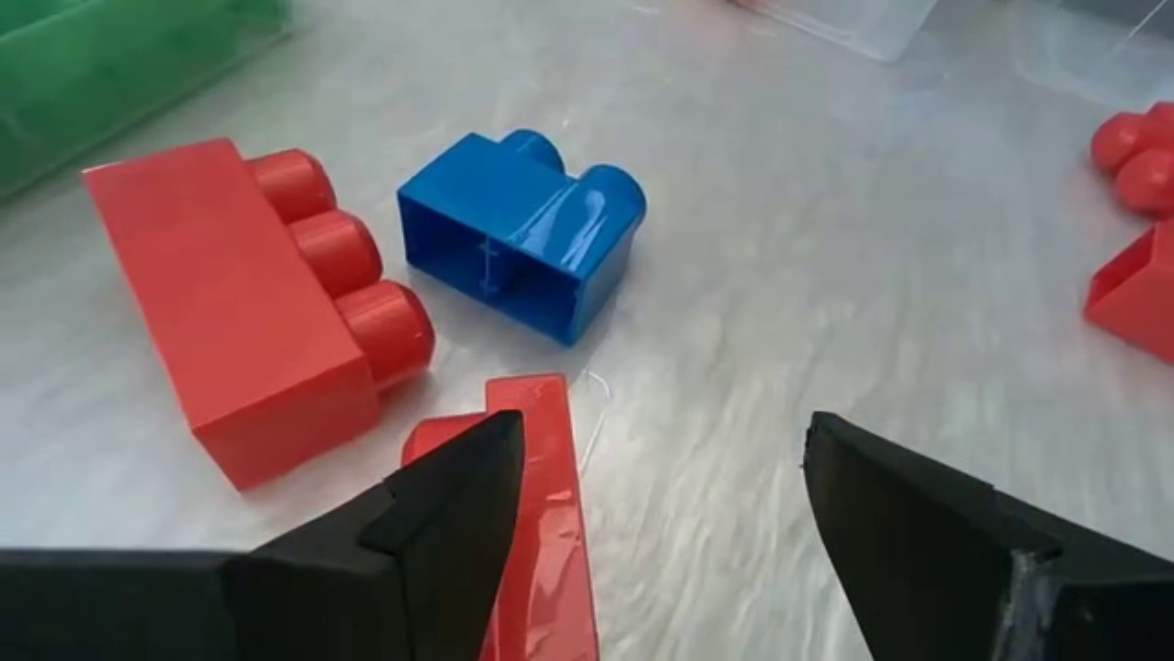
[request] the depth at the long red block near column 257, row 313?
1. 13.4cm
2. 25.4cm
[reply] 1
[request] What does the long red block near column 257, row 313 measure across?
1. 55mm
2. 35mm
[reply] 1
